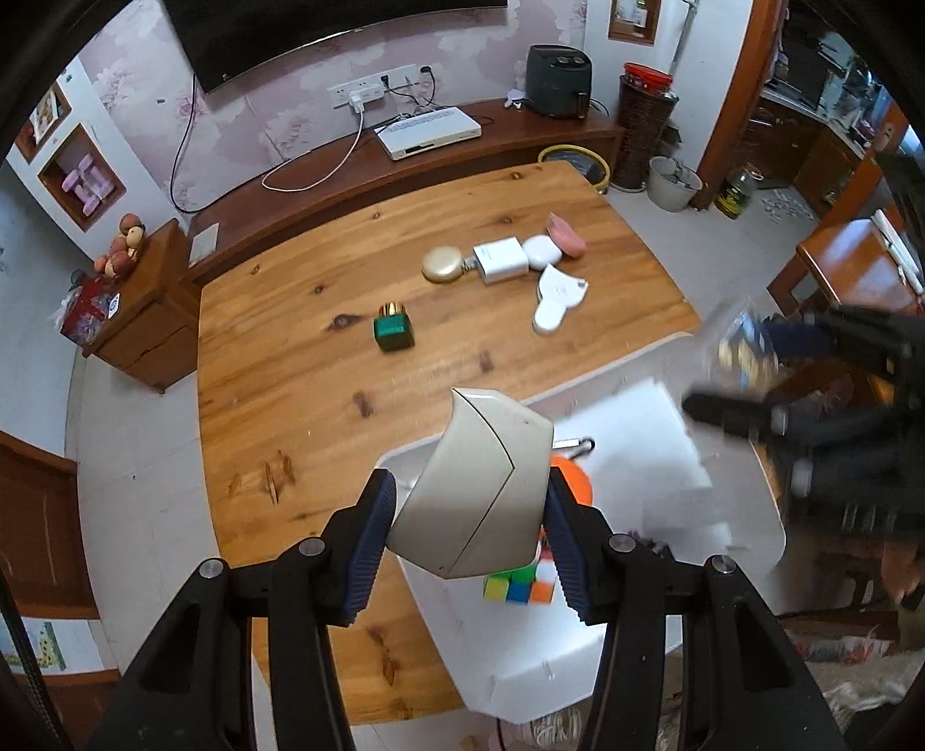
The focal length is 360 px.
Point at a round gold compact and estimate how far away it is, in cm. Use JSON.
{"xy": [443, 264], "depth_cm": 40.2}
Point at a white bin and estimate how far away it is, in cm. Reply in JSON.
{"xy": [635, 456], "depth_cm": 32.2}
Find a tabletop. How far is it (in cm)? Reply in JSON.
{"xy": [299, 368], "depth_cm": 38.2}
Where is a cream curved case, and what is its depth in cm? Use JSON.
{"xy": [478, 491], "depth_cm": 9.4}
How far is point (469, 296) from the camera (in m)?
0.403
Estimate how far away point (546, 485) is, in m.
0.097
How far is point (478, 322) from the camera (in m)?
0.390
